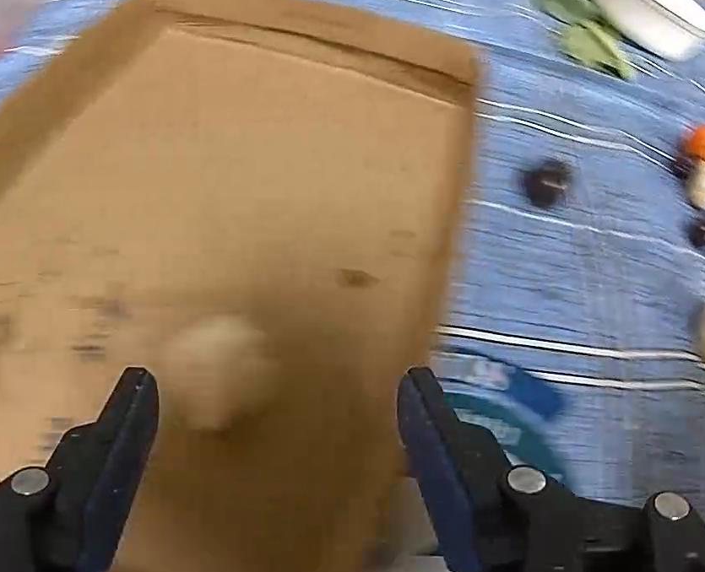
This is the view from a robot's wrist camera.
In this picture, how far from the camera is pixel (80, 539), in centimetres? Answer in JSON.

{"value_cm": 6.2}

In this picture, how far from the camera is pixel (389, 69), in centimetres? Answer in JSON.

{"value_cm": 27.6}

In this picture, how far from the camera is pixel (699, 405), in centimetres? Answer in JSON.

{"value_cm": 20.4}

